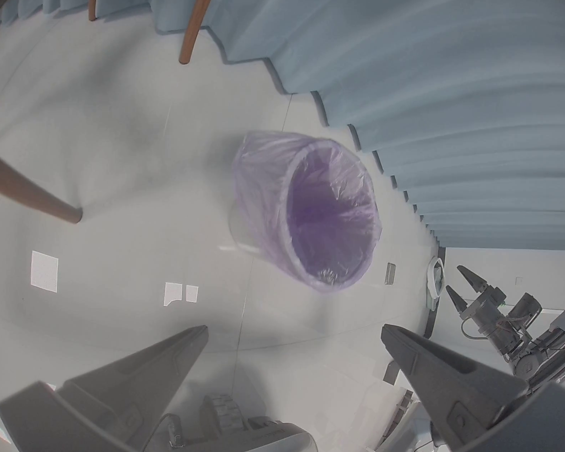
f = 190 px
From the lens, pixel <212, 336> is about 14.8 inches away.
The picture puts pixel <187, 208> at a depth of 14.4 inches.
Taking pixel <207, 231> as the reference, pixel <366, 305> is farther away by 14.1 inches.
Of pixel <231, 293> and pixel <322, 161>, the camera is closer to pixel <322, 161>.
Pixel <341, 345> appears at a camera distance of 25.2 inches.
